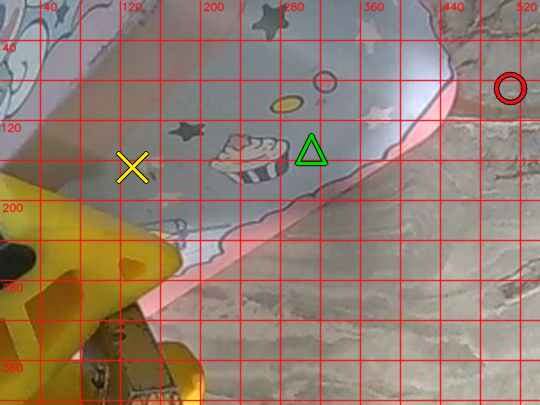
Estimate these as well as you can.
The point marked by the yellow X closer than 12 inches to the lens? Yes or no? yes
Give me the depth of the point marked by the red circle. 6.0 inches
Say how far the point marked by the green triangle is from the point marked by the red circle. 1.6 inches
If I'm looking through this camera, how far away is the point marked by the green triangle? 6.2 inches
